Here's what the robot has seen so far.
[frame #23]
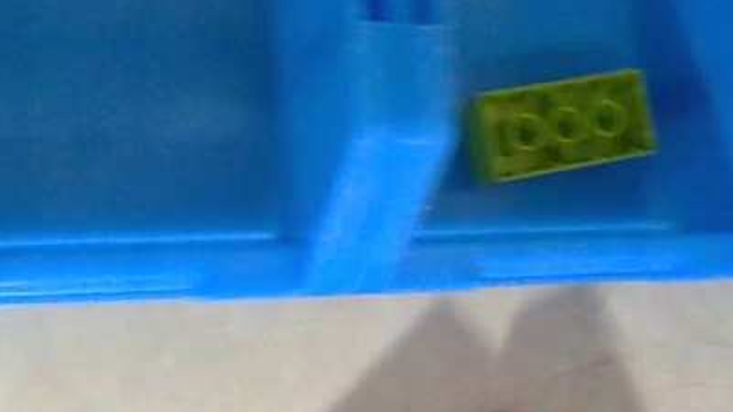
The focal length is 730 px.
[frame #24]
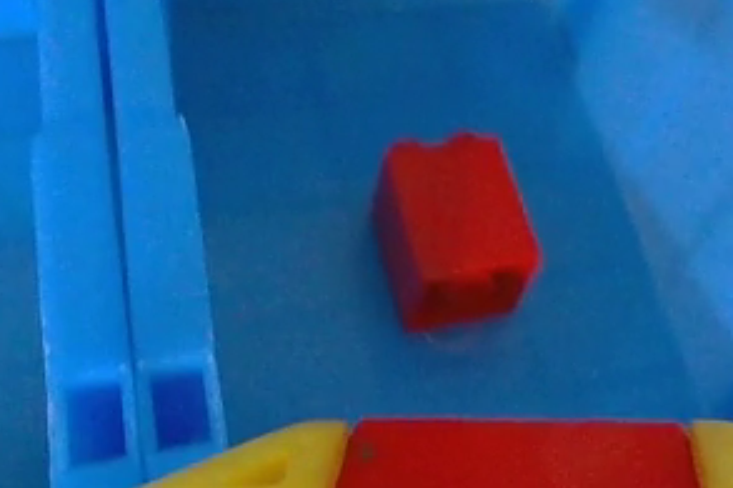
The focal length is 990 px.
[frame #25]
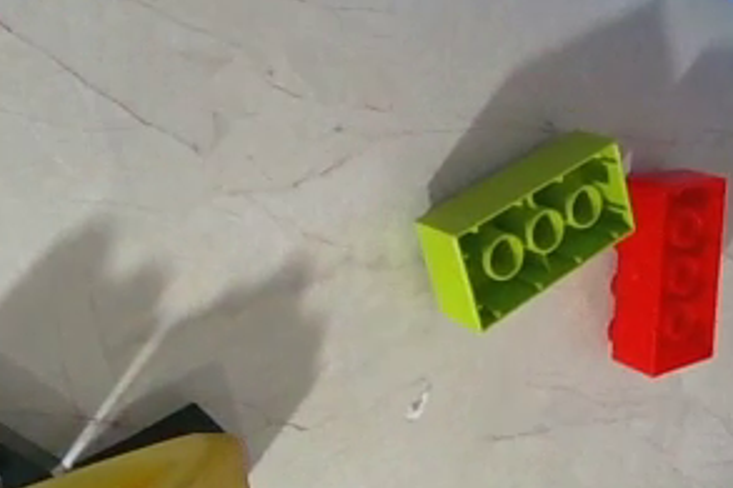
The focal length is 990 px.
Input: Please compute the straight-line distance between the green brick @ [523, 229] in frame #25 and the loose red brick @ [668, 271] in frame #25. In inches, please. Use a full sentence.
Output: The estimated distance from the loose red brick @ [668, 271] in frame #25 to the green brick @ [523, 229] in frame #25 is 2.6 inches.
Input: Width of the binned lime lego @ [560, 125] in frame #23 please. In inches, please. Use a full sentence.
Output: The real width of the binned lime lego @ [560, 125] in frame #23 is roughly 1.3 inches.
